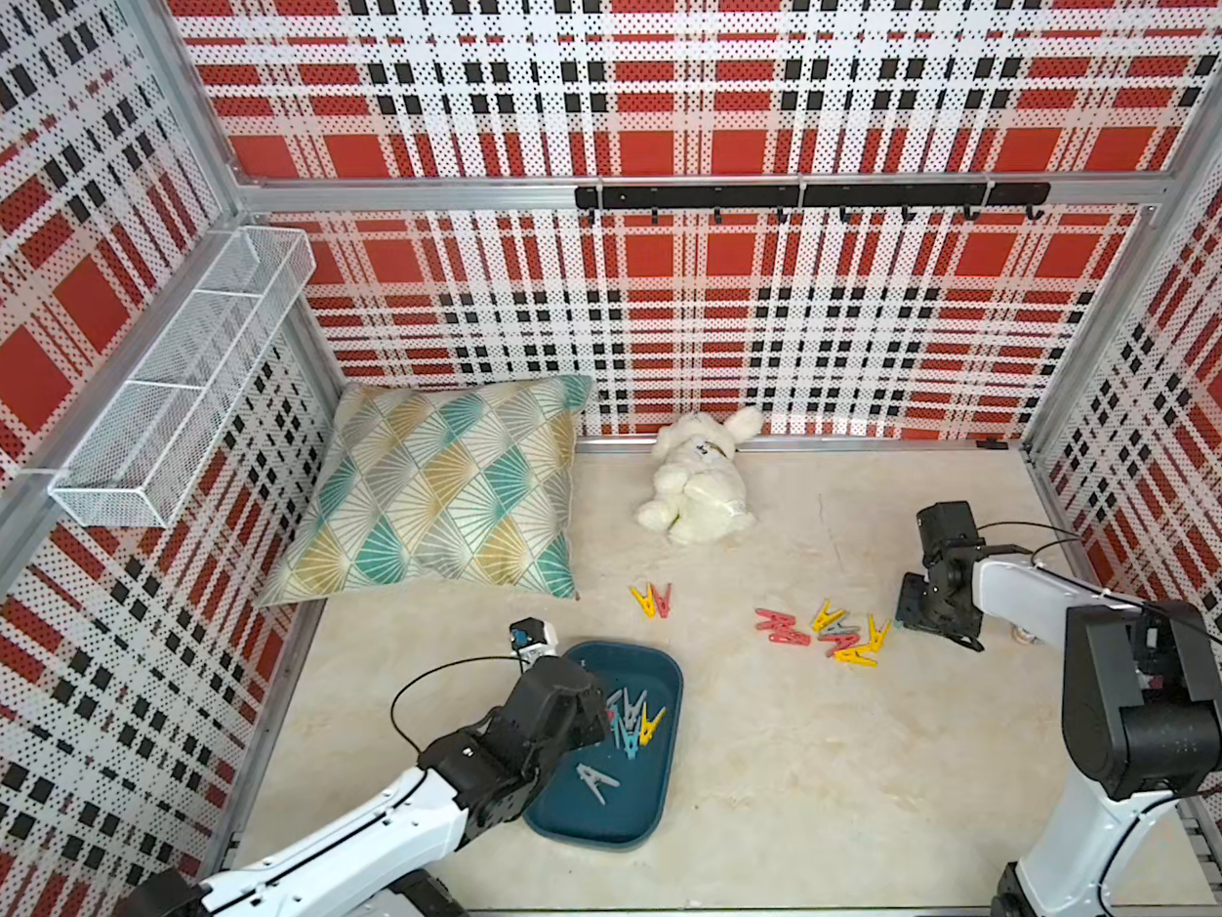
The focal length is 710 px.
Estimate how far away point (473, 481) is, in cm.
96.2
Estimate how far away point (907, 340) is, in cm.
114.2
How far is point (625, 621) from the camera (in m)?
1.05
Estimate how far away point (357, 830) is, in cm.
51.1
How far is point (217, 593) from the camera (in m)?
0.90
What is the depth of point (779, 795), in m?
0.87
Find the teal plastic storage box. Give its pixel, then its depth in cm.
(621, 796), 86.1 cm
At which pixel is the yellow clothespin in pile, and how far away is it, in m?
(847, 654), 0.971 m
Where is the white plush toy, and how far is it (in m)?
(698, 497), 1.046 m
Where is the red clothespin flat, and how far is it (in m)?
(782, 625), 1.005 m
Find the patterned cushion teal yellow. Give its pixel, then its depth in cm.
(452, 482), 95.8 cm
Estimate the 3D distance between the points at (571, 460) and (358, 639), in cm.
39.6
